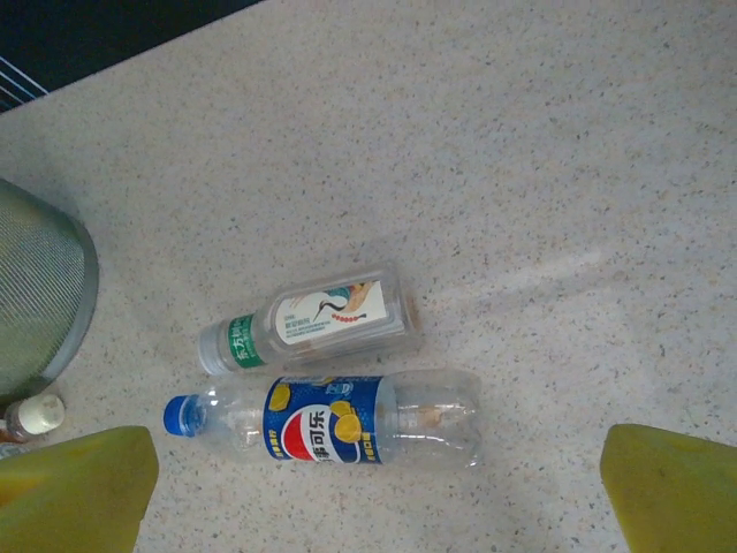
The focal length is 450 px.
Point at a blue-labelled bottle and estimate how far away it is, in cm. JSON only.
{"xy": [416, 417], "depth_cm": 31.9}
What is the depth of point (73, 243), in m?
0.419
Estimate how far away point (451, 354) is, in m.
0.328
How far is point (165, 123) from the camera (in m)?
0.475
